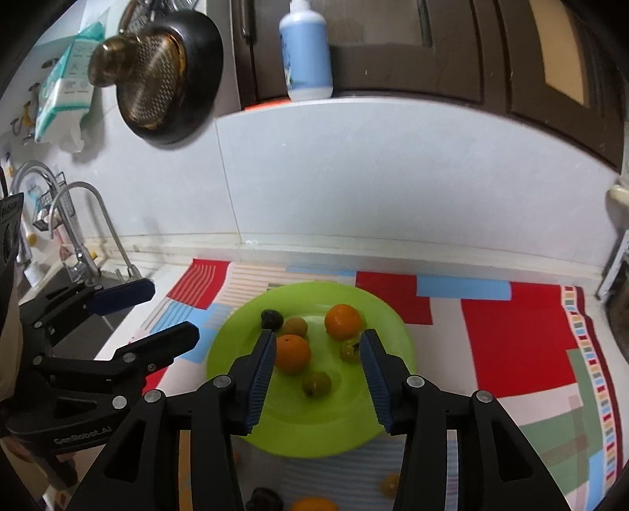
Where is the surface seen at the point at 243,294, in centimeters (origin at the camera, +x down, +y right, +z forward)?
(3.5, -10.9, 34.3)

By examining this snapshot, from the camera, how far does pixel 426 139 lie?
22.9 centimetres

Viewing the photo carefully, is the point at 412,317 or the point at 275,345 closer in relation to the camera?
the point at 275,345

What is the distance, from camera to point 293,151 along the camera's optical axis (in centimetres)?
27.5

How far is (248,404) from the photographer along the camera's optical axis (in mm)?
69

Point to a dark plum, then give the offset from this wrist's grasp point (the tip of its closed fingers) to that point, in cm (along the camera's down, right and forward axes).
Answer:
[272, 318], offset (1.8, -5.3, 14.0)

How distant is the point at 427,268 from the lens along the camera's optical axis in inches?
12.34

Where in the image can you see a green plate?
(306, 417)

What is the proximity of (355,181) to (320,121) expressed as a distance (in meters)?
0.086

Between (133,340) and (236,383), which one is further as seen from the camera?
(133,340)

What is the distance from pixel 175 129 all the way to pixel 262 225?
0.202 m

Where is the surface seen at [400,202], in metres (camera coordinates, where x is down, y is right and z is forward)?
(-0.086, 0.104, 0.286)

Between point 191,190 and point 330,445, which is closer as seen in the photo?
point 330,445

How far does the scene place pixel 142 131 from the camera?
24.8 centimetres

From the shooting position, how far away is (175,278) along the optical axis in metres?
0.395

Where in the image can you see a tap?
(111, 220)

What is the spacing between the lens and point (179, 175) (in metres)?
0.326

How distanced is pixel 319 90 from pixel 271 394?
342mm

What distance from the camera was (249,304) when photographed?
0.297 meters

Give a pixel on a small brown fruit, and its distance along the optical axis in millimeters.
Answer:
(295, 326), 259 millimeters

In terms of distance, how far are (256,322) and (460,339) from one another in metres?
0.249
